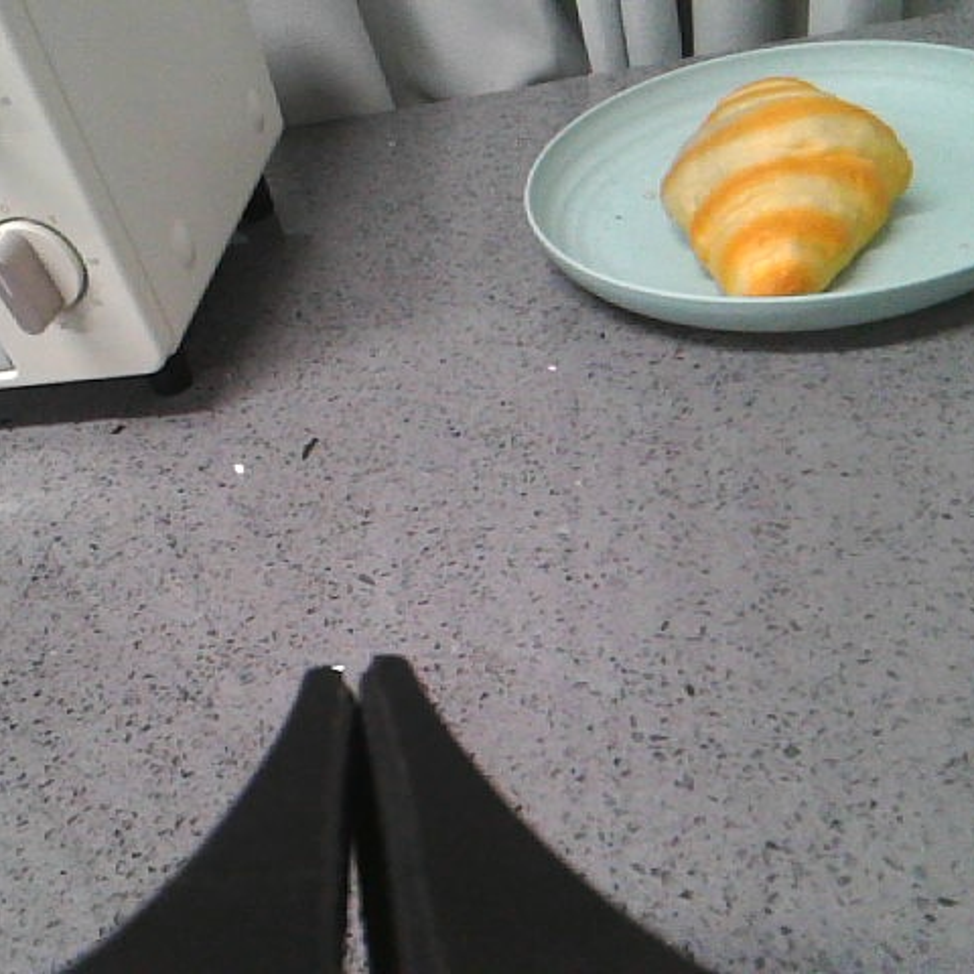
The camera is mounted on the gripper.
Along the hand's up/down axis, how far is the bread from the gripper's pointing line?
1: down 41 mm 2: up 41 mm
2: up 41 mm
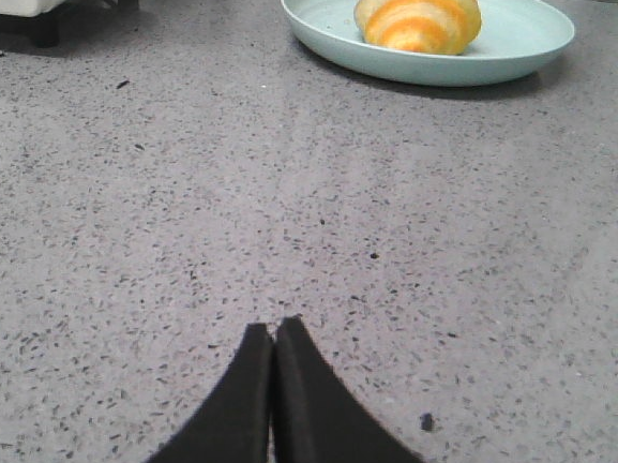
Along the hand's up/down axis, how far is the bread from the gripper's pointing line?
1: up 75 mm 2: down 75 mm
1: up 75 mm
